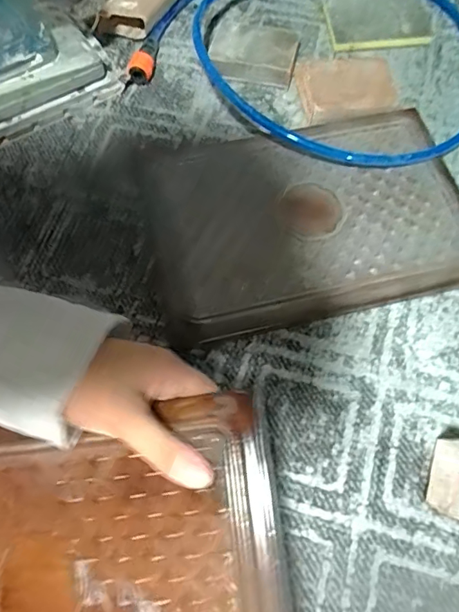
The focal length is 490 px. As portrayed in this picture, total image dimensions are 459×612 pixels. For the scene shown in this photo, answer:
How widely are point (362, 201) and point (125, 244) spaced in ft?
0.778

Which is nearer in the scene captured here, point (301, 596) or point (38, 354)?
point (38, 354)

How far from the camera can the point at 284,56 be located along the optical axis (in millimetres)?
556

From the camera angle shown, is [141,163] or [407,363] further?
[141,163]

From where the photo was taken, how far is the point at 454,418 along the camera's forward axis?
1.381ft

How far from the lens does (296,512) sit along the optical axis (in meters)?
0.391

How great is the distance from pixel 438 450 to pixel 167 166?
0.363 meters

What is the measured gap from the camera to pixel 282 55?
557mm

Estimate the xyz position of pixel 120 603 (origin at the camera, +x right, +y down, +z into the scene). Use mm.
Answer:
(-64, 174, 300)

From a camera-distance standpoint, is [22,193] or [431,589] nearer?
[431,589]

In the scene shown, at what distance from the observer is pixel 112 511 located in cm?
31.2

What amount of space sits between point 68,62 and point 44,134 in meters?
0.084

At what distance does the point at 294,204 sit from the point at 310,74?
0.170 metres

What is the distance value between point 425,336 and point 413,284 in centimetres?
4.9

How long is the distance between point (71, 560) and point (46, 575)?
0.065 feet

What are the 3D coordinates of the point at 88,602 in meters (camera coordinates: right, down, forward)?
(-0.084, 0.176, 0.305)

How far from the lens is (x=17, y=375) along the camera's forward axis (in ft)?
0.908

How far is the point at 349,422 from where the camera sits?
1.369 ft

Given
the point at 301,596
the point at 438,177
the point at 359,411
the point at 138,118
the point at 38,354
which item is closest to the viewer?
the point at 38,354

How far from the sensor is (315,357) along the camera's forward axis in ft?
1.445

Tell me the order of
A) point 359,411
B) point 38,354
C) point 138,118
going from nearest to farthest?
point 38,354, point 359,411, point 138,118

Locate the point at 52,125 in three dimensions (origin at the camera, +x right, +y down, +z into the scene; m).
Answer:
(-0.200, -0.204, 0.546)

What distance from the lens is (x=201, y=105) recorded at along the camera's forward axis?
1.846 ft
